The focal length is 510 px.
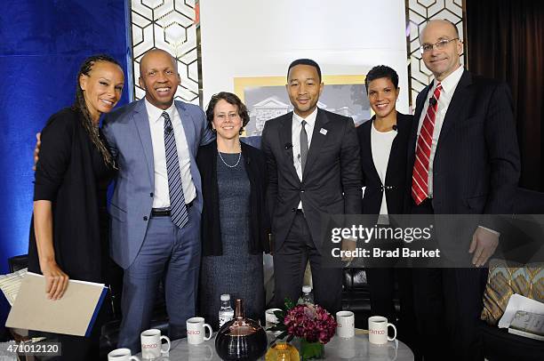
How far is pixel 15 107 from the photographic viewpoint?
4.24m

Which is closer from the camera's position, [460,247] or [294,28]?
[460,247]

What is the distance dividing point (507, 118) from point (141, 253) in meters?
1.81

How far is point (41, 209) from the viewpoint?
2.17 m

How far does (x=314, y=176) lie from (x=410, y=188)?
0.50 metres

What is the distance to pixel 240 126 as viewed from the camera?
2787 mm

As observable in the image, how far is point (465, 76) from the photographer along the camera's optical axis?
2350 mm

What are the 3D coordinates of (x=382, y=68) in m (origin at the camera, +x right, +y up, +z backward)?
(0.64, 0.65, -2.96)

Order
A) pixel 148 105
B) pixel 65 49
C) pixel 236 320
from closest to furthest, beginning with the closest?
pixel 236 320 → pixel 148 105 → pixel 65 49

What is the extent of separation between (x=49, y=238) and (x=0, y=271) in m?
2.49

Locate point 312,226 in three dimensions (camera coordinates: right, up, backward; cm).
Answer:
(21, -24, -268)

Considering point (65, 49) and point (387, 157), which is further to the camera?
point (65, 49)

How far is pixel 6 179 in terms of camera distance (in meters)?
4.22

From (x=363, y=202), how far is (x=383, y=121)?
48 cm

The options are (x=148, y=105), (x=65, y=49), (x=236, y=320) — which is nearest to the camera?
(x=236, y=320)

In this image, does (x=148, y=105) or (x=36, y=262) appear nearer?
(x=36, y=262)

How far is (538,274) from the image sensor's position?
293 centimetres

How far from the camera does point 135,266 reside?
2514mm

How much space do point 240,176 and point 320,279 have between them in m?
0.71

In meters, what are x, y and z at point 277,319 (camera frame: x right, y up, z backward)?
(0.02, -0.57, -2.10)

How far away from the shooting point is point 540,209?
3404 mm

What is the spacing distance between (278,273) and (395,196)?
759 millimetres

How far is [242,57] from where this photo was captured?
4652 millimetres
